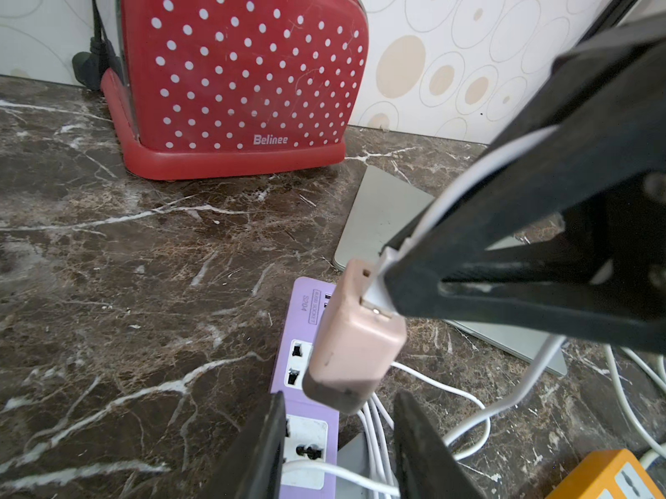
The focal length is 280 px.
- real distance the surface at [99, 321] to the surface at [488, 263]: 10.4 inches
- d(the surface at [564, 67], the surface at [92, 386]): 11.4 inches
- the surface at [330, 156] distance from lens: 15.7 inches
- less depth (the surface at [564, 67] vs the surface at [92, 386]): the surface at [564, 67]
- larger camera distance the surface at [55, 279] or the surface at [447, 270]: the surface at [55, 279]
